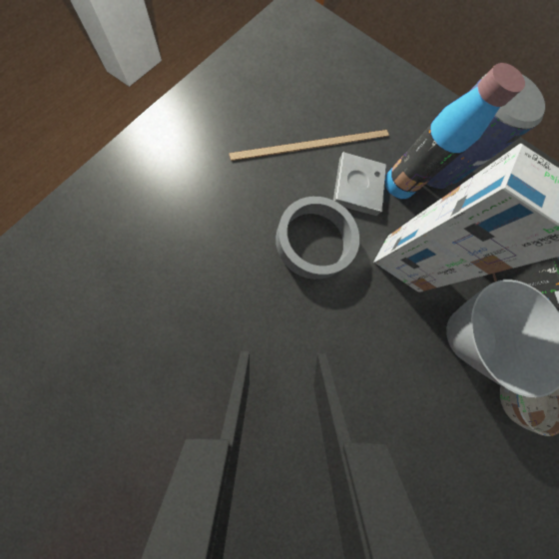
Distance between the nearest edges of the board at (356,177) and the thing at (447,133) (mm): 6
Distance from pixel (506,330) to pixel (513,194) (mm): 220
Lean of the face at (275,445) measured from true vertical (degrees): 90
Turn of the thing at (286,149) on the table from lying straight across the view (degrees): 17
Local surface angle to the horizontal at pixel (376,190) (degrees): 0
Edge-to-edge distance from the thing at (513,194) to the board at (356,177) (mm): 31
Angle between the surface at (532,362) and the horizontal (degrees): 66
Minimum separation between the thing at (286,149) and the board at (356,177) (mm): 22
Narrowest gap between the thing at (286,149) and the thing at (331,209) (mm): 82
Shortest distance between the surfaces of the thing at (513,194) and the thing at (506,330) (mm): 25
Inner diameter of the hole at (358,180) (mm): 30
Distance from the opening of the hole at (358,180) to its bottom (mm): 3
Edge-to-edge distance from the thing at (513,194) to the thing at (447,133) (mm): 61
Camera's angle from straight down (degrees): 16
